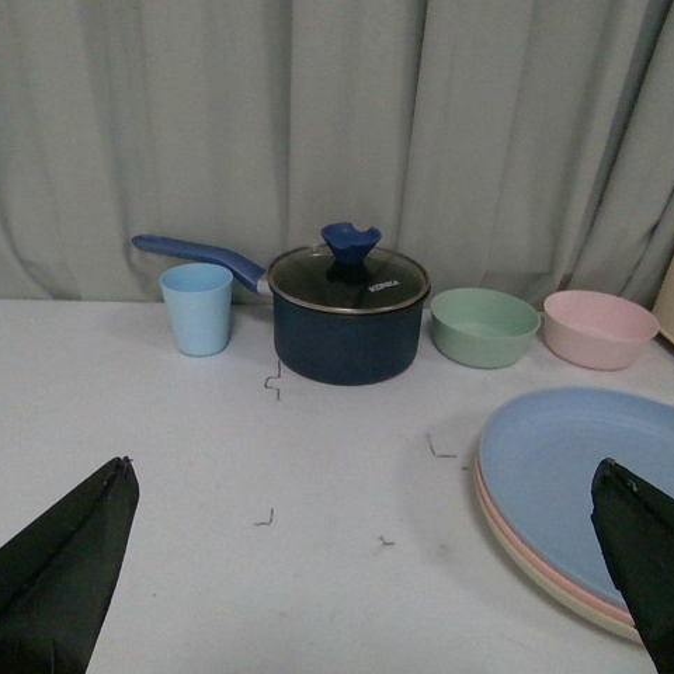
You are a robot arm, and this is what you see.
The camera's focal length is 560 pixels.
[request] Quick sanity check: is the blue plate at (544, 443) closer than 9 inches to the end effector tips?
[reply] no
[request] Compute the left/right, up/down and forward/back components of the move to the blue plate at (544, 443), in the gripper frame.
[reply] 7.9 inches to the right; 9.6 inches down; 11.6 inches forward
